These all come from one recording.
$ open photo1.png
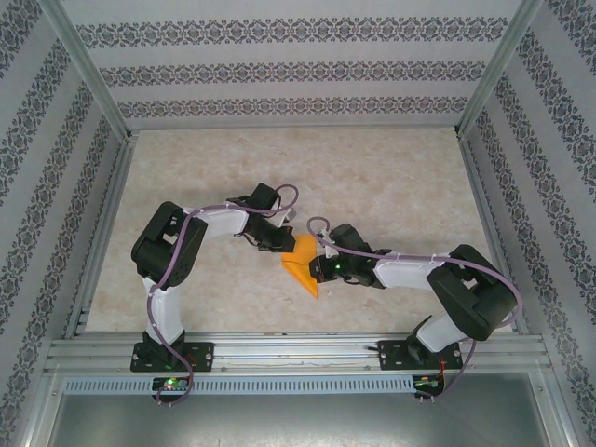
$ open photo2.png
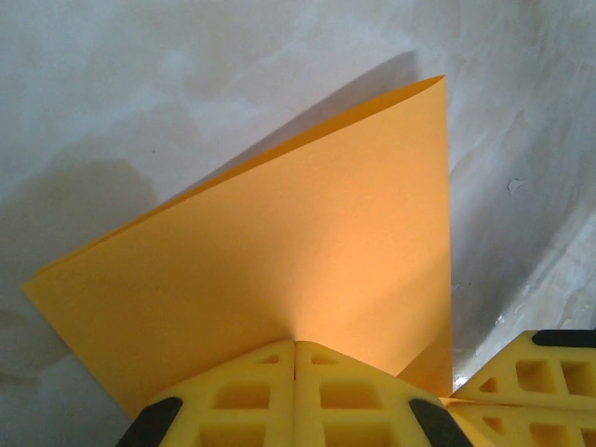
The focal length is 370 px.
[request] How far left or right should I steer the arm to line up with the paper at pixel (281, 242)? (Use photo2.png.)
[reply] 0.003 m left
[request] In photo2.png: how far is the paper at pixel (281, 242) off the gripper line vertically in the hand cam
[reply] 0.034 m up
